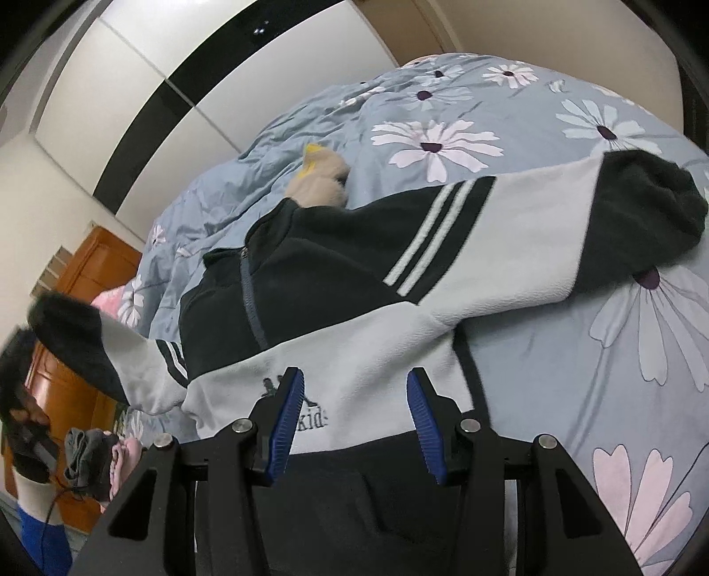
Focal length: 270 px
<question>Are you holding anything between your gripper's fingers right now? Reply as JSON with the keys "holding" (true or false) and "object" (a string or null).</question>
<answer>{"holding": false, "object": null}</answer>
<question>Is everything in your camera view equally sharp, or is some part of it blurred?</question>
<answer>The middle of the view is fairly sharp, but the far left edge is blurred.</answer>
<question>Compare the depth of the spot at pixel 239,301 and the spot at pixel 350,317; which is closer to the camera?</question>
<answer>spot at pixel 350,317</answer>
<question>So how much further back is the spot at pixel 273,497 than the spot at pixel 534,290, then? In cm, please. A rough figure will do. Just the number.</question>
<answer>4</answer>
<question>How much distance separates the camera from the flowered bed cover @ 488,111? In cm, please. A rough figure will do. Just the number.</question>
<answer>35</answer>
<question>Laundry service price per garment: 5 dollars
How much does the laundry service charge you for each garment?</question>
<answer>The laundry service charges 5 dollars per garment.</answer>
<question>Quick one: depth of the spot at pixel 251,166? In cm, please. A rough figure will do. Just the number.</question>
<answer>68</answer>
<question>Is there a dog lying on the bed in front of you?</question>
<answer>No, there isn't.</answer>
